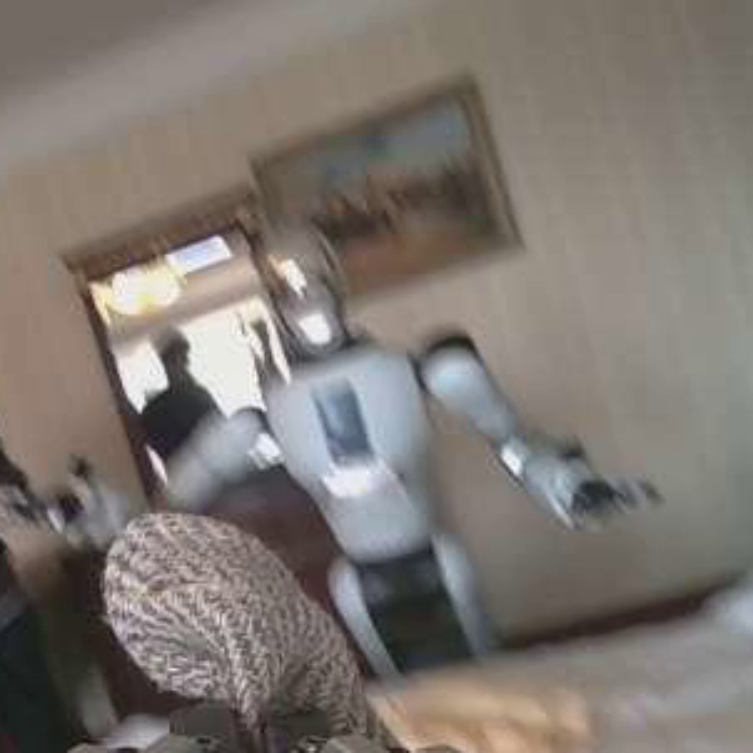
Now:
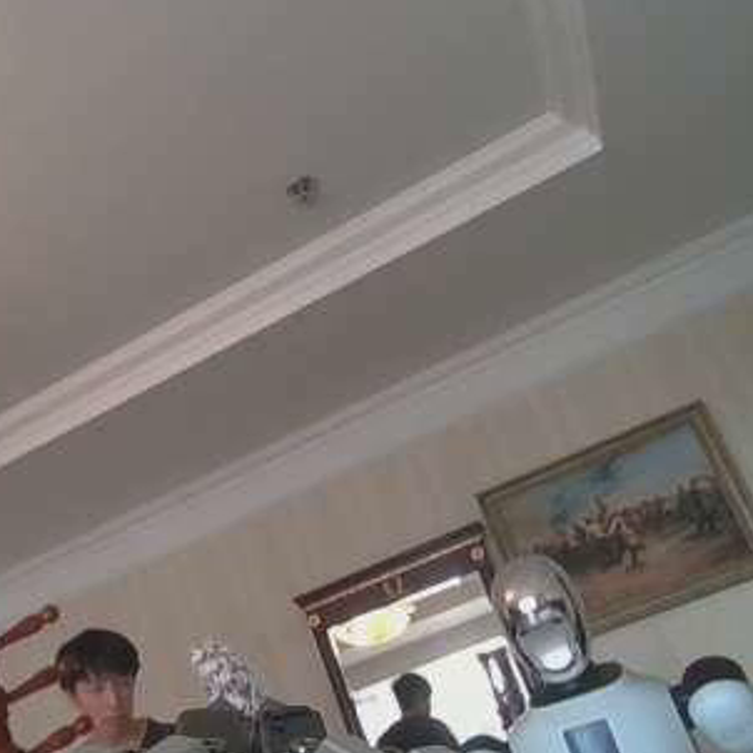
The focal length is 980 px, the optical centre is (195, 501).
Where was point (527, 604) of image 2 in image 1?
[297, 281]
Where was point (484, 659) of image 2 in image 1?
[247, 327]
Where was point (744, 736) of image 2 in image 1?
[470, 402]
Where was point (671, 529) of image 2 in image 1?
[429, 207]
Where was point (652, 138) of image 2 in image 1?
out of view
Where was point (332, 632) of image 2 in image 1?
[102, 298]
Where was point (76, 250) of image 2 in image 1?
out of view
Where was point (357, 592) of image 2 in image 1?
[127, 253]
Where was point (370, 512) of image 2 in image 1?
[142, 169]
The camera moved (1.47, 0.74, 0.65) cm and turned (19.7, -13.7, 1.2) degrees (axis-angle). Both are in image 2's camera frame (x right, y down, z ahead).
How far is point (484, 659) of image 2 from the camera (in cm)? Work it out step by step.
In image 1: (247, 327)
Lens distortion: small
Without the rotation = (247, 327) rotated by (-19.7, 13.7, -1.2) degrees = (492, 665)
Disparity in x = 492 - 484 = 8 px, too small to triangulate
Estimated depth ~ 341.1 cm
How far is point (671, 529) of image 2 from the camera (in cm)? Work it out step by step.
In image 1: (429, 207)
Lens distortion: small
Without the rotation = (429, 207) rotated by (-19.7, 13.7, -1.2) degrees = (679, 536)
Disparity in x = 679 - 671 = 8 px, too small to triangulate
Estimated depth ~ 325.4 cm
